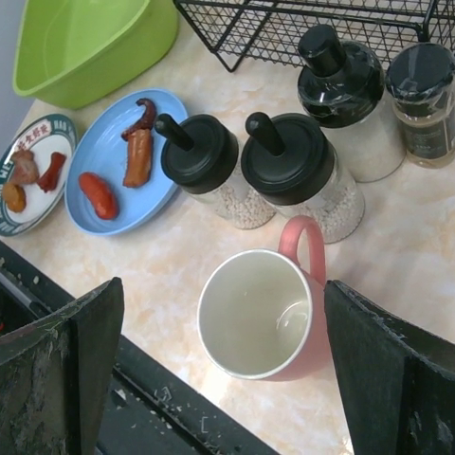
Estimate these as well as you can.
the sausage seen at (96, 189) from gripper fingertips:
39.6 cm
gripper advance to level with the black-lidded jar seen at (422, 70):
15.8 cm
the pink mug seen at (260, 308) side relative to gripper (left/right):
right
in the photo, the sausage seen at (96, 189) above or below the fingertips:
above
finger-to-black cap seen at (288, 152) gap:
15.0 cm
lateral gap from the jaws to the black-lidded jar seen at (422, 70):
right by 12.1 cm
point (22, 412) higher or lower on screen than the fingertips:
lower
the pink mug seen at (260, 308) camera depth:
32.0 cm
